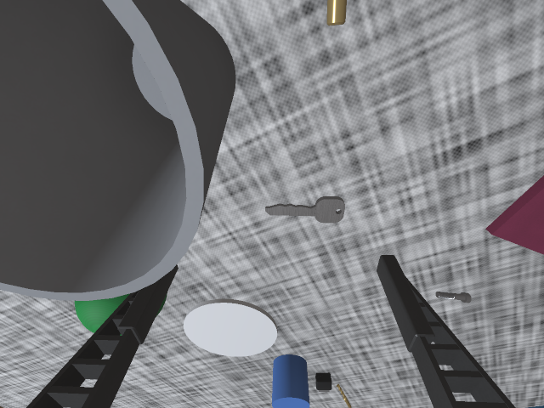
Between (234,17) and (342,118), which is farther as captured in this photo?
(342,118)

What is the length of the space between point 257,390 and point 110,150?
0.342 m

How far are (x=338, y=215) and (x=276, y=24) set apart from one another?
0.112 metres

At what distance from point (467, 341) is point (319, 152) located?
0.248 meters

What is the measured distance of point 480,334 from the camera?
0.790 ft

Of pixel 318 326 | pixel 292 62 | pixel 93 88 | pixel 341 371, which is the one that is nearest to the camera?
pixel 93 88

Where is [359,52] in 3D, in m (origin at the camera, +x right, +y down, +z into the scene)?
(0.042, -0.072, 0.122)

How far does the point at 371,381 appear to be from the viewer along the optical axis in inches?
11.75

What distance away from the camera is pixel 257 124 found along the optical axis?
0.469 ft

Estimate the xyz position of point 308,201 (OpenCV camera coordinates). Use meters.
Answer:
(0.024, -0.002, 0.169)

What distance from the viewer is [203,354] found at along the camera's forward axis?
280 millimetres

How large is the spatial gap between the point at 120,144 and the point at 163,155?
17 millimetres

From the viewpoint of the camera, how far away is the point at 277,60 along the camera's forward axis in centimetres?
12.6

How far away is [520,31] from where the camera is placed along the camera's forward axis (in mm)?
116

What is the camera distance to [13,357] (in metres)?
0.302

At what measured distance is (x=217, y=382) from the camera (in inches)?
12.42

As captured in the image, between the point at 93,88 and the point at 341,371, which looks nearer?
the point at 93,88

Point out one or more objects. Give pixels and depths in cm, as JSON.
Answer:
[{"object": "key", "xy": [319, 210], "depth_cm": 16.8}, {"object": "cylinder", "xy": [290, 382], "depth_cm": 25.1}, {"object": "coaster", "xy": [230, 327], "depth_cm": 24.4}, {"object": "USB stick", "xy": [323, 382], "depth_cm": 28.3}, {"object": "cup", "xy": [104, 141], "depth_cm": 10.4}, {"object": "bolt", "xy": [461, 296], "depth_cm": 20.6}]
